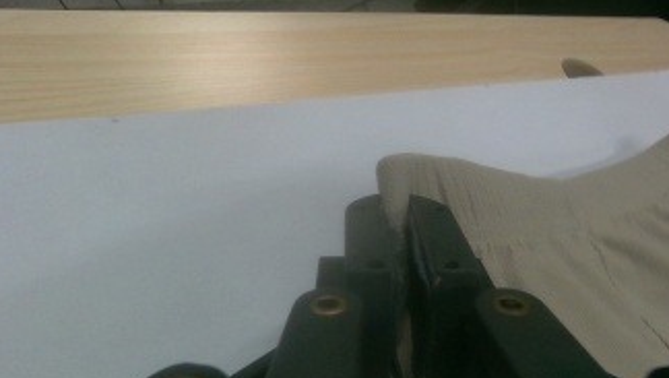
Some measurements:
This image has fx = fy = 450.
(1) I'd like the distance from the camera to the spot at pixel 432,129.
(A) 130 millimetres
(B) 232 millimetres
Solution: B
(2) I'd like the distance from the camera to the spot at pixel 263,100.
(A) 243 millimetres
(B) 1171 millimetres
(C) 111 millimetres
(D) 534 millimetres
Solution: A
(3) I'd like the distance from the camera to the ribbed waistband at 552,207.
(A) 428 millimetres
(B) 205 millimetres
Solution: B
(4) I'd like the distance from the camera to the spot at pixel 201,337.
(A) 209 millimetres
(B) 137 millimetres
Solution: B
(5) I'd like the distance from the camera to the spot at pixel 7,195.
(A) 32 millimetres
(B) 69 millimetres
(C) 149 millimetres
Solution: C
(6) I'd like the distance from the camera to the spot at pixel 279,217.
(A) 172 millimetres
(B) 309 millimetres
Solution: A
